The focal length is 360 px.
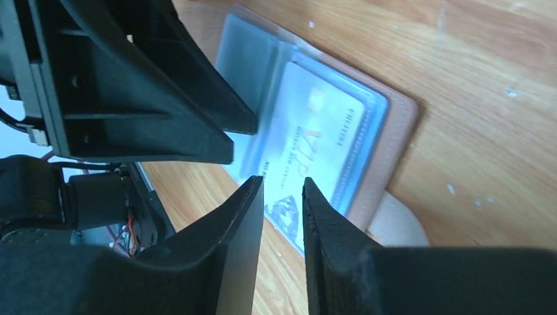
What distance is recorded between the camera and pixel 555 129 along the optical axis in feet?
0.35

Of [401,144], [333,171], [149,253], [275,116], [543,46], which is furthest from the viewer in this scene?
[275,116]

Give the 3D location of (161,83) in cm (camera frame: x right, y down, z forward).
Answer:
(-5.5, -3.5, 17.3)

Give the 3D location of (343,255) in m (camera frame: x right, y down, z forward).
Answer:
(0.013, 0.019, 0.072)

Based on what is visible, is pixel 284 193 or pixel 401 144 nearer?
pixel 401 144

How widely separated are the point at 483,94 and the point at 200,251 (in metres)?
0.11

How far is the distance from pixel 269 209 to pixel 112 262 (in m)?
0.17

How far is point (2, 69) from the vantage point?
0.621 ft

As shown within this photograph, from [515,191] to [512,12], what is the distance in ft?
0.19

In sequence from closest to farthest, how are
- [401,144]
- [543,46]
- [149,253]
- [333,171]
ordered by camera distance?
[149,253] < [543,46] < [401,144] < [333,171]

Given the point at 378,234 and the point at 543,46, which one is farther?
the point at 378,234

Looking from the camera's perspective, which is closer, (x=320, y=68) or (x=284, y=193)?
(x=320, y=68)

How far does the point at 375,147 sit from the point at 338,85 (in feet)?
0.11

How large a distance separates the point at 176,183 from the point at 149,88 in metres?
0.19

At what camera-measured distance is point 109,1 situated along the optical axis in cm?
19.0

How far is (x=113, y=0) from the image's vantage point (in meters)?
0.19

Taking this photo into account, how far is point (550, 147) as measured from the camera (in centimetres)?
10.7

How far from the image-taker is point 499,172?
0.12 m

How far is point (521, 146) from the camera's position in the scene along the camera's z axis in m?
0.11

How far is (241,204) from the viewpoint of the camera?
0.11 meters

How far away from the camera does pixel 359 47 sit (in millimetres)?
162

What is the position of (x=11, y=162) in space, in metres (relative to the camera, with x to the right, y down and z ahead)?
(-0.260, 0.004, 0.364)

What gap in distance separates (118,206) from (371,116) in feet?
1.16
